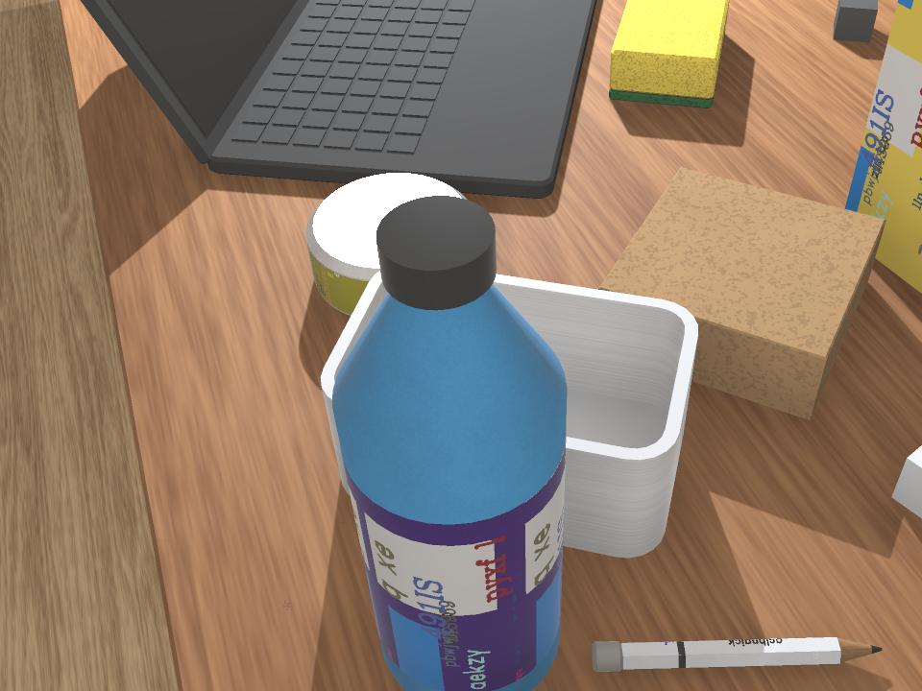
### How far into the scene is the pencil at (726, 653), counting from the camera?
37.4cm

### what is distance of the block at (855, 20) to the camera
67.9cm

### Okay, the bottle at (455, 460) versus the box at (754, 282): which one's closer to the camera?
The bottle

